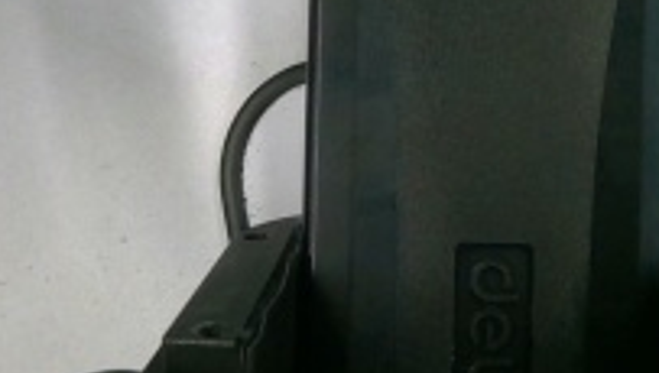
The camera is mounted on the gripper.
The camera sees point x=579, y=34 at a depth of 77 millimetres.
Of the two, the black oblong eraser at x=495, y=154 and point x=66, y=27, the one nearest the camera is the black oblong eraser at x=495, y=154.
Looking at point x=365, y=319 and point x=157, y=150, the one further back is point x=157, y=150.
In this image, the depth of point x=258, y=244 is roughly 85 millimetres.
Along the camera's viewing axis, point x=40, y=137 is 125 millimetres out.
